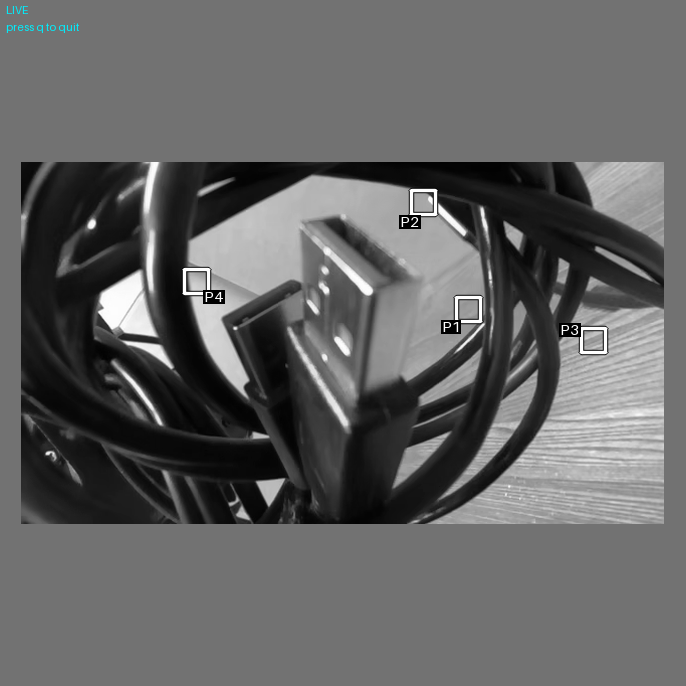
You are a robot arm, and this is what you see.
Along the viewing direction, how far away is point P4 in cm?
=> 101.9 centimeters
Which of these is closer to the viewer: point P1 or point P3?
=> Point P3
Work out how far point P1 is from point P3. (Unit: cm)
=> 25.0 centimeters
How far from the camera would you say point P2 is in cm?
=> 61.7 centimeters
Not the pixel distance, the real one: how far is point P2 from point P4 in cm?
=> 73.3 centimeters
